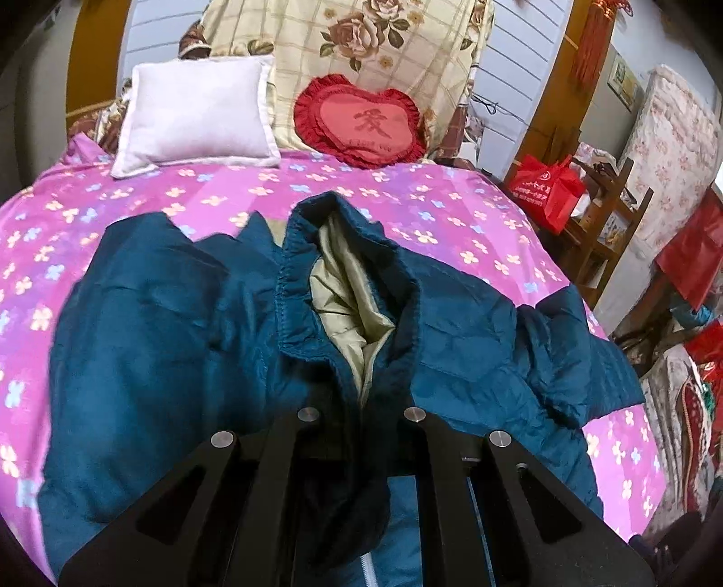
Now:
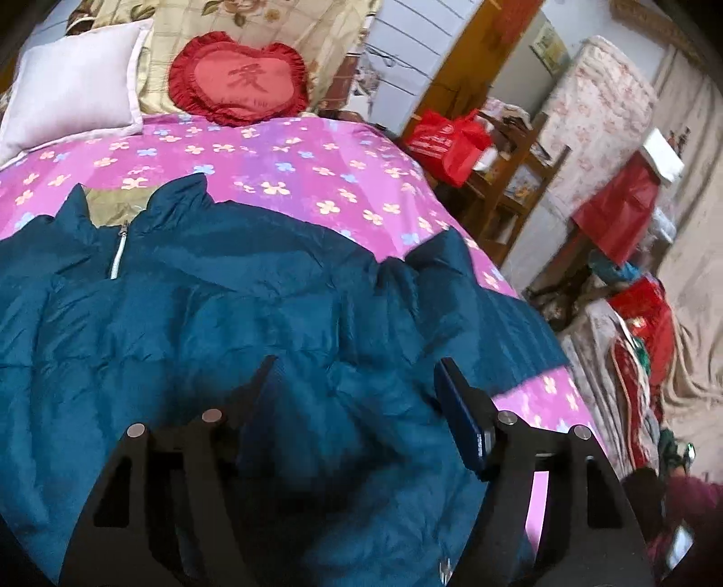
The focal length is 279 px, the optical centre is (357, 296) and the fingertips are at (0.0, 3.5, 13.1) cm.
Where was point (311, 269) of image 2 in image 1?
[477, 312]
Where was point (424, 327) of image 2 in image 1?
[555, 358]
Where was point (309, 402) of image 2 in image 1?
[484, 410]
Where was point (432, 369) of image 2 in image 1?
[560, 389]
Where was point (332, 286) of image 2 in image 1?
[491, 326]
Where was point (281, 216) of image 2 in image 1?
[444, 265]
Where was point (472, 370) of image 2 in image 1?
[585, 390]
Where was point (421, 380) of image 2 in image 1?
[552, 397]
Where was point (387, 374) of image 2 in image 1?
[530, 392]
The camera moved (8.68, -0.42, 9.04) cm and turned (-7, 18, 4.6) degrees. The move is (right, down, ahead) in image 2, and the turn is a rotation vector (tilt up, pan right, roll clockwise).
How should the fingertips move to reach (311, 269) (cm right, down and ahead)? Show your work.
In image 1: (477, 312)
Lens distortion: too large to triangulate
Estimated depth ≈ 26.9 cm
Right of the camera = (x − centre x) × depth ÷ focal length = (311 − 357) × 26.9 ÷ 279 = -4.4 cm
Down from the camera = (y − centre y) × depth ÷ focal length = (269 − 296) × 26.9 ÷ 279 = -2.6 cm
From the fingertips = (right, down, depth) − fingertips = (-4.4, -2.6, 26.9) − (0.0, 3.5, 13.1) = (-4.4, -6.1, 13.8) cm
Would the fingertips close on that exact spot? no
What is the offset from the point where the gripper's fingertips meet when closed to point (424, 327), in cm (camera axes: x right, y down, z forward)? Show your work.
In image 1: (555, 358)
Lens distortion: too large to triangulate
Estimated depth ≈ 23.6 cm
Right of the camera ≈ 5.9 cm
Down from the camera ≈ 2.7 cm
From the fingertips = (right, down, depth) − fingertips = (5.9, 2.7, 23.6) − (0.0, 3.5, 13.1) = (5.9, -0.8, 10.5) cm
Would the fingertips close on that exact spot? no
